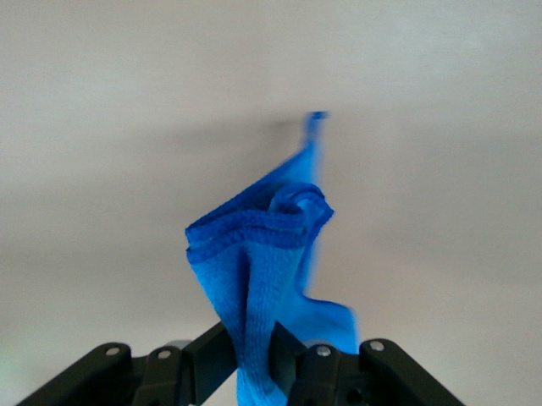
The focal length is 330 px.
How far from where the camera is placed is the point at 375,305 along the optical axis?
41.7 centimetres

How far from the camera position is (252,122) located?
36.5cm

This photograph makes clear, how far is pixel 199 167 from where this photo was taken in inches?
15.65

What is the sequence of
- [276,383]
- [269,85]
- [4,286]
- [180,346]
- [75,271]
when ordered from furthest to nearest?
[4,286] > [75,271] > [269,85] > [180,346] > [276,383]

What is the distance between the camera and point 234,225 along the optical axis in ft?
0.426

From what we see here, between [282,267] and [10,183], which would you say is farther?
[10,183]

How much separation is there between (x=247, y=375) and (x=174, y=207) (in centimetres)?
31.8

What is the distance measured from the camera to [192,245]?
0.445ft

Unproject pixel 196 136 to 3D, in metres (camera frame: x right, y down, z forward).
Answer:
(-0.089, -0.080, 0.384)

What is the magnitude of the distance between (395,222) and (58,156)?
0.429 metres

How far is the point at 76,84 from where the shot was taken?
0.384 m

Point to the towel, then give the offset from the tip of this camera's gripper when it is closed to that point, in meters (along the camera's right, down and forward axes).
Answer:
[267, 255], offset (0.008, -0.040, -0.033)

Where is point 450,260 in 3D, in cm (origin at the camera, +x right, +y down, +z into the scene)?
(20.5, 6.4, 37.5)

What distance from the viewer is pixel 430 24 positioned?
11.82 inches

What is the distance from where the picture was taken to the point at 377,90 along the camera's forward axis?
1.083 ft

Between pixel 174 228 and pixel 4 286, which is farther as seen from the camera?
pixel 4 286

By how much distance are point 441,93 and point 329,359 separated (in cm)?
30.3

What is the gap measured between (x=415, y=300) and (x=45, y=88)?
51.7 cm
